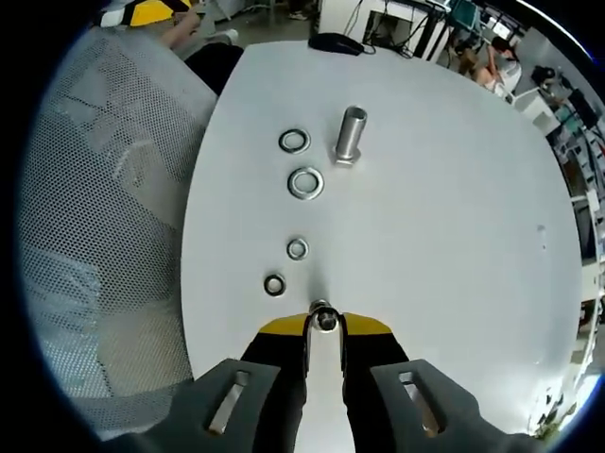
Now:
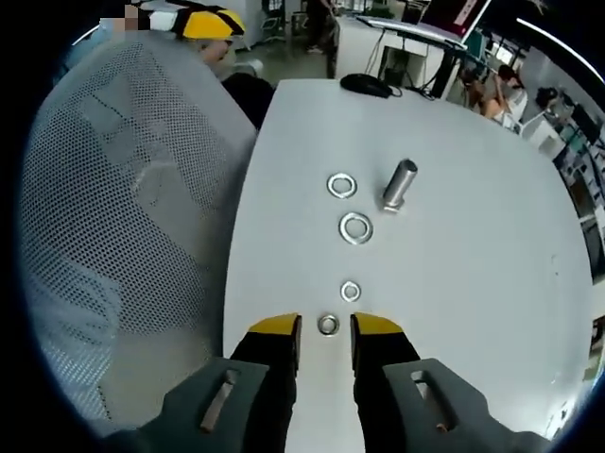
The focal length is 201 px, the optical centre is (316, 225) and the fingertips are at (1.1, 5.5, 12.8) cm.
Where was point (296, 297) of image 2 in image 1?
[244, 259]
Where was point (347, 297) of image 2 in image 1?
[294, 256]
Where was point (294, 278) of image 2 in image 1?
[242, 238]
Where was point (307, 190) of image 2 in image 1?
[260, 148]
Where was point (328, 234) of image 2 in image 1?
[277, 191]
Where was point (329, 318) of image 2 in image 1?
[275, 278]
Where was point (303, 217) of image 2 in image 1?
[254, 175]
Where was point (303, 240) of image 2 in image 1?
[253, 198]
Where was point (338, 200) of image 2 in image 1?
[290, 155]
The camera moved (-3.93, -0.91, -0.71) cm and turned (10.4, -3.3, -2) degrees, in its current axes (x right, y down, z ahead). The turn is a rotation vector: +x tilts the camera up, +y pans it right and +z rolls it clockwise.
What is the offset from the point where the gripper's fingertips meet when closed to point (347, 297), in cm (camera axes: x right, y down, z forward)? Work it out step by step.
Same point in image 1: (294, 256)
Lens distortion: small
Without the rotation = (294, 256) rotated by (-10.4, 3.3, 2) degrees = (303, 294)
Shift in x = 303 - 347 = -44 px
Pixels from centre = 303 - 316 = -13 px
Depth = (focal length · move right - pixels from centre · move ahead) / shift = (201 · (-3.93) - (-13) · (-0.71)) / (-44) = (-789.93 - 9.23) / (-44) = -799.16 / (-44) = 18.2 cm
Right of the camera ≈ 2.9 cm
Down from the camera ≈ 6.9 cm
Offset = (right, down, depth) - fingertips = (2.9, 6.9, 18.2) - (1.1, 5.5, 12.8) = (1.8, 1.4, 5.4) cm
Between the fingers? no
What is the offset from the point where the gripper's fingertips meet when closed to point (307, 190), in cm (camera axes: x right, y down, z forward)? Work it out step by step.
Same point in image 1: (260, 148)
Lens distortion: too large to triangulate
Depth ≈ 22.8 cm
Right of the camera = (x - centre x) · depth / focal length = (307 - 316) · 22.8 / 201 = -1.0 cm
Down from the camera = (y - centre y) · depth / focal length = (190 - 225) · 22.8 / 201 = -4.0 cm
Offset = (right, down, depth) - fingertips = (-1.0, -4.0, 22.8) - (1.1, 5.5, 12.8) = (-2.1, -9.5, 10.0) cm
Between the fingers? no
